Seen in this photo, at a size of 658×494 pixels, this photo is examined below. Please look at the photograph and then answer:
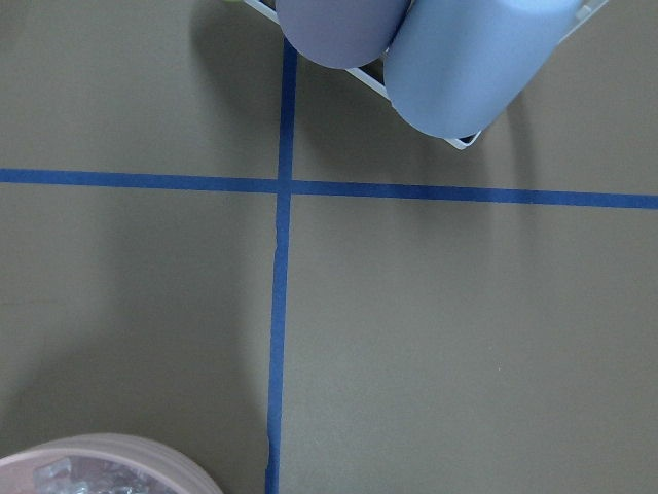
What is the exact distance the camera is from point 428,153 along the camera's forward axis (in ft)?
1.135

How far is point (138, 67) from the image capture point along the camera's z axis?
0.342 meters

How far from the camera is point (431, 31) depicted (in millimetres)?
226

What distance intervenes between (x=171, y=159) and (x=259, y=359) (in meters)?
0.159

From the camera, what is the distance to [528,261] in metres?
0.348

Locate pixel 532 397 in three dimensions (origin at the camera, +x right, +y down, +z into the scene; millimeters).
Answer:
(149, 112, 350)

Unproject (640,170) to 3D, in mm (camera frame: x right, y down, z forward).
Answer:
(228, -55, 348)

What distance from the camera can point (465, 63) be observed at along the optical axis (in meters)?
0.222

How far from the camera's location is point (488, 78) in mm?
225

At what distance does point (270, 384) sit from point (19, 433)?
18.7cm

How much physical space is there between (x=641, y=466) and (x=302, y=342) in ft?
0.883

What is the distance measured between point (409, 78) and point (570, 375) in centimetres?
24.7

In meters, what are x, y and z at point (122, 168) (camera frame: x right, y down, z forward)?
(-0.150, -0.056, 0.343)

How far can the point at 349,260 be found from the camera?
0.346 metres

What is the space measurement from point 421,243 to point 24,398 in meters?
0.310

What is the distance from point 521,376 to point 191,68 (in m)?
0.329

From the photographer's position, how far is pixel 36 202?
342 mm

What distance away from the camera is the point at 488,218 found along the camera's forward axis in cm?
34.7
